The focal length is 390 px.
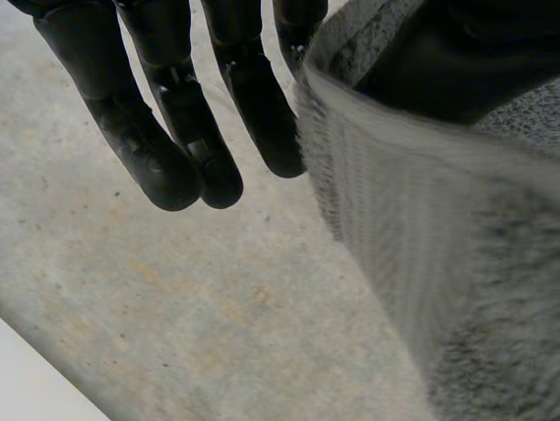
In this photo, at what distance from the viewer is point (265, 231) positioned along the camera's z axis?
70.9 centimetres

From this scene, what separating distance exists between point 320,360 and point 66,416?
0.445 m

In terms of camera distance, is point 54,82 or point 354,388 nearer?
point 354,388

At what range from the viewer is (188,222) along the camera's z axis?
0.715 metres

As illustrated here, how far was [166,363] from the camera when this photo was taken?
66.8 centimetres

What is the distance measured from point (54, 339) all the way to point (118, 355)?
0.394ft

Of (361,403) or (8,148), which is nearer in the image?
(361,403)

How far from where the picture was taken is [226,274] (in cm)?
69.5

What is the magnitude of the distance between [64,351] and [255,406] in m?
0.350

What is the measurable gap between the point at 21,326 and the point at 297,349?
49.5 centimetres

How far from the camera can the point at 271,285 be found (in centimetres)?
68.9

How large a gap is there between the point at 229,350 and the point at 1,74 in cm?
71.1

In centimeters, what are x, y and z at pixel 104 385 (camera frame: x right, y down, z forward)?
(-30.3, 30.2, 66.4)

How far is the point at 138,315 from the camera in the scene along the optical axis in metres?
0.684

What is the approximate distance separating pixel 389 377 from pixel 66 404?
1.825 ft

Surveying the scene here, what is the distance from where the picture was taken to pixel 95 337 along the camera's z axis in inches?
26.74

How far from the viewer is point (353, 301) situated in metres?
0.681

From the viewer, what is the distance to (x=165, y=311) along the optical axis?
0.685 meters

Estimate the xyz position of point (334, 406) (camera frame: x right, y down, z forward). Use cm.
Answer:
(9.2, 33.2, 64.7)

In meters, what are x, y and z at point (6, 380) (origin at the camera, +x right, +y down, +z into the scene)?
(-0.473, 0.293, 0.663)
